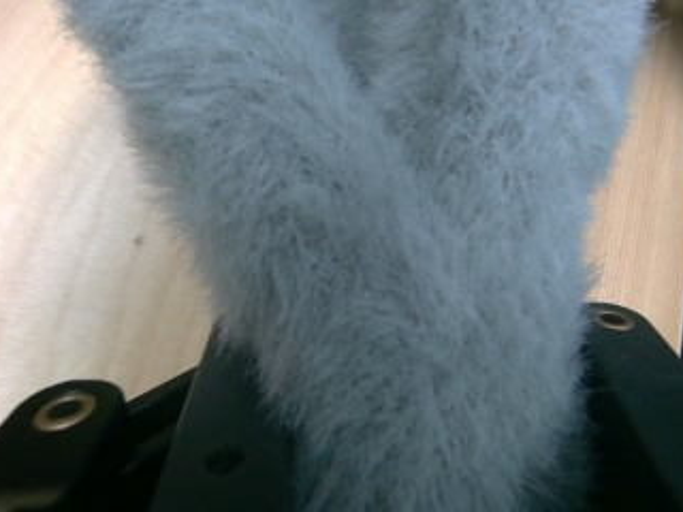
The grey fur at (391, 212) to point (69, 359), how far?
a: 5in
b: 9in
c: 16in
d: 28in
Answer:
a
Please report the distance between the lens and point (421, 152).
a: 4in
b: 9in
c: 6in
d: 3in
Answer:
d
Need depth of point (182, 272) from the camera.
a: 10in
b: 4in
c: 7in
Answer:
c
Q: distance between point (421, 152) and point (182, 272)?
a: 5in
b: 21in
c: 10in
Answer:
a
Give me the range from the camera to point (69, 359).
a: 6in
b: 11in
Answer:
a
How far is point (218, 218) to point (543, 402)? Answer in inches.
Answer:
2in.
